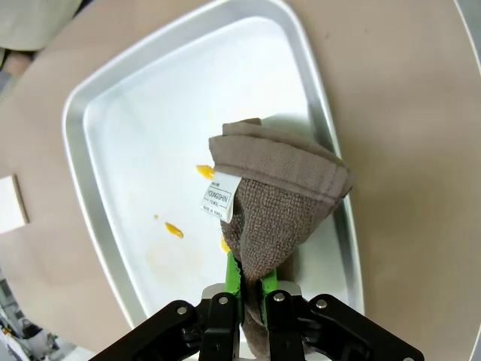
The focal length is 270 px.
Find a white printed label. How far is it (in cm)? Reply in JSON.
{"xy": [214, 198], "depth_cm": 12.7}
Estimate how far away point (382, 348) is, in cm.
6.9
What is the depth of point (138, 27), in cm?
25.3
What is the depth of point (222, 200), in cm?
12.3
